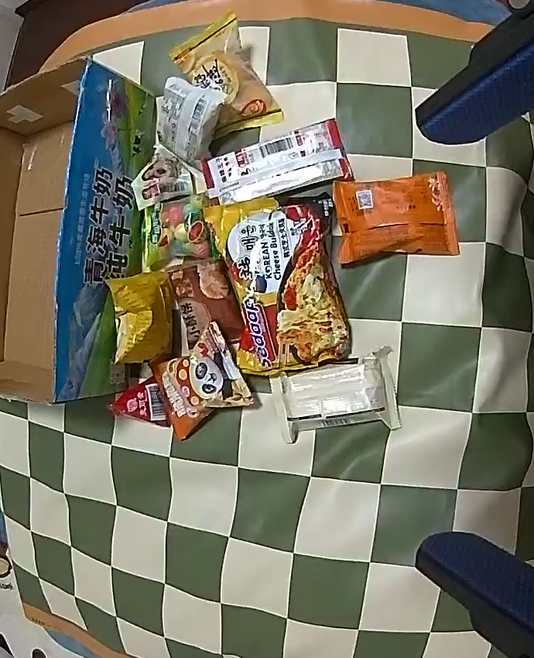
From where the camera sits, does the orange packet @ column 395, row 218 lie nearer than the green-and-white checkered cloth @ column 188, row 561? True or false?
True.
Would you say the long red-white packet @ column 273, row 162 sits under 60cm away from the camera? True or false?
True.
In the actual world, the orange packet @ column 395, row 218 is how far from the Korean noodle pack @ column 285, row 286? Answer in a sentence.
It's about 8.2cm.
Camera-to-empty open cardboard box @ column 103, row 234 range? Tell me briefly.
Somewhere near 31.8cm.
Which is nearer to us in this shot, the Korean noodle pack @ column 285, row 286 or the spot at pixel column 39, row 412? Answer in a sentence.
The Korean noodle pack @ column 285, row 286 is nearer the lens.
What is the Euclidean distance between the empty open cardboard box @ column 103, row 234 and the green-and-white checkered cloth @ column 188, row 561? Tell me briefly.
25.8cm or so.
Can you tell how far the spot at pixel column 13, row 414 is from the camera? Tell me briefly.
42.0cm from the camera.
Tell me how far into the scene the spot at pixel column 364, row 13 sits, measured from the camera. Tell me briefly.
Somewhere near 31.2cm.
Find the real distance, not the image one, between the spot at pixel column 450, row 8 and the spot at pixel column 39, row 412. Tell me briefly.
Estimated: 52.4cm.
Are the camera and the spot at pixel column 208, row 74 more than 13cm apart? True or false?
True.
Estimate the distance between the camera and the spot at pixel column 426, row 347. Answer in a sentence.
That's 29.1cm.
